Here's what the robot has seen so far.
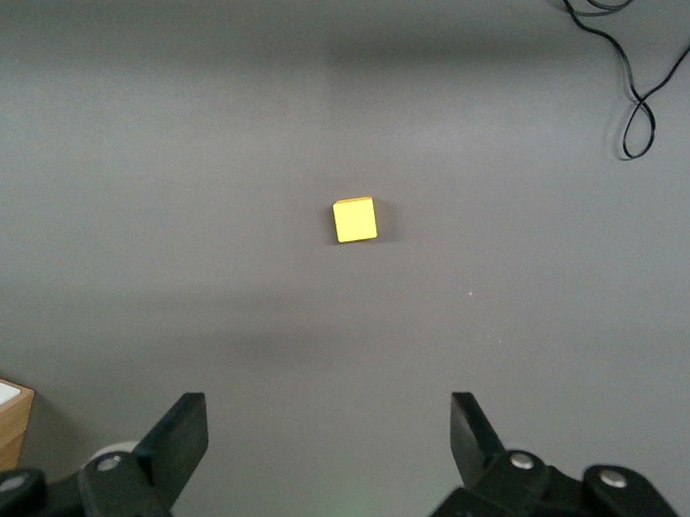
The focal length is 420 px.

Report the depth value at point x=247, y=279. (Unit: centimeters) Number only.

61.1

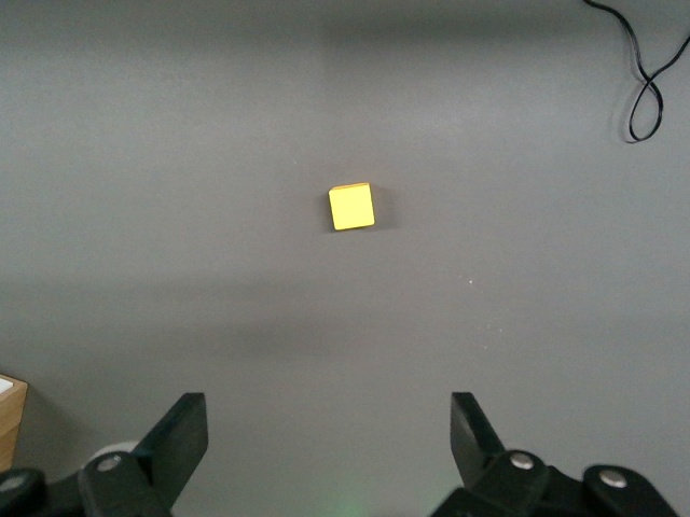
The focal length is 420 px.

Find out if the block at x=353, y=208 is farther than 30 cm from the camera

yes

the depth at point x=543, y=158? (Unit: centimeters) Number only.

54.4

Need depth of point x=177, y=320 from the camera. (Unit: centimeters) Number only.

61.9

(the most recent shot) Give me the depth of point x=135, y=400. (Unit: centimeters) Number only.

65.3

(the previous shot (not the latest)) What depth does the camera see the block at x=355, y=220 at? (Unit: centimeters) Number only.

53.5

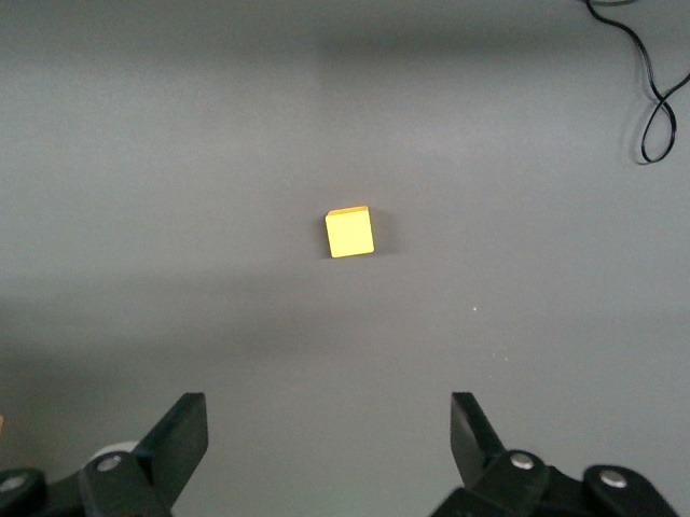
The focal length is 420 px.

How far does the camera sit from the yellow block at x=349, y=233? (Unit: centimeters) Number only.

48.7

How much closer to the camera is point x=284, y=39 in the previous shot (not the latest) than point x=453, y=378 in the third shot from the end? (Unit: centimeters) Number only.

10.4

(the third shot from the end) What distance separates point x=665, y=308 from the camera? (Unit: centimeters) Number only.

59.2

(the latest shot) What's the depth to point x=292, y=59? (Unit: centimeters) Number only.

49.3

